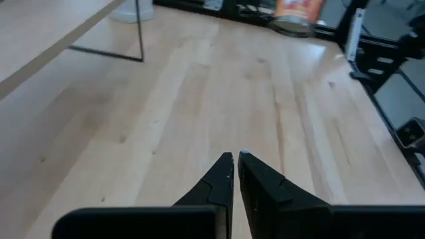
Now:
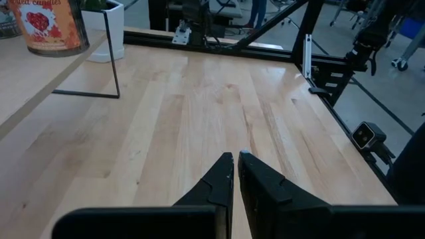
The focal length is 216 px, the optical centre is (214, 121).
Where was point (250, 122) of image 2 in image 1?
[279, 103]
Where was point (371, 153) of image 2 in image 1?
[416, 154]
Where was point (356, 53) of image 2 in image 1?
[416, 36]
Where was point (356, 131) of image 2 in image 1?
[403, 127]
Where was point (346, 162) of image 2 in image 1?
[383, 160]
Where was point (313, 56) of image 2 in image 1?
[361, 36]
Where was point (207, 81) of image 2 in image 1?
[237, 53]
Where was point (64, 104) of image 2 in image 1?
[88, 63]
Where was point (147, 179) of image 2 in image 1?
[163, 150]
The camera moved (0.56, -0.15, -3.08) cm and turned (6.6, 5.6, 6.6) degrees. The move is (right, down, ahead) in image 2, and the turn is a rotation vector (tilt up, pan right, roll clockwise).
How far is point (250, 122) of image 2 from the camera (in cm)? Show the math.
Match in image 1: (279, 103)
Lens distortion: small
With the camera's turn undone = (279, 103) rotated by (-6.6, -5.6, -6.6) degrees = (255, 122)
Parallax in x = 255 - 250 = 5 px, too small to triangulate
Depth ≈ 47.7 cm
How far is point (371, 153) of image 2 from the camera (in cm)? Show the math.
Match in image 1: (416, 154)
Lens distortion: small
With the camera's turn undone = (416, 154) rotated by (-6.6, -5.6, -6.6) degrees = (386, 155)
Parallax in x = 386 - 371 = 15 px
Pixels from centre = 386 - 214 = 172 px
Depth = (focal length · move right - pixels from centre · move ahead) / parallax = (216 · 0.56 - 172 · (-3.08)) / 15 = (120.96 - (-529.76)) / 15 = 650.72 / 15 = 43.4 cm
